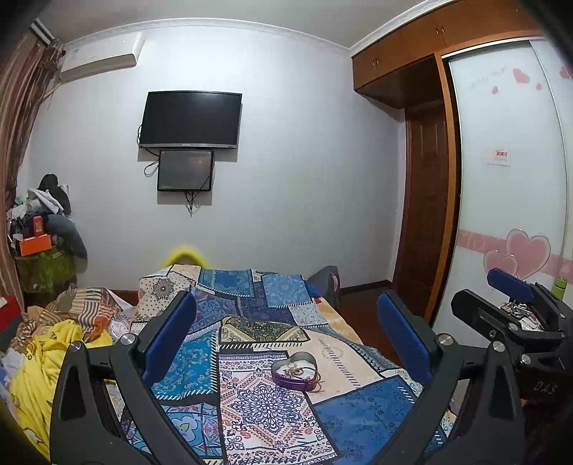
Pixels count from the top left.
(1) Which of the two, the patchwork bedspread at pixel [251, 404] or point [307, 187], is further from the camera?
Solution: point [307, 187]
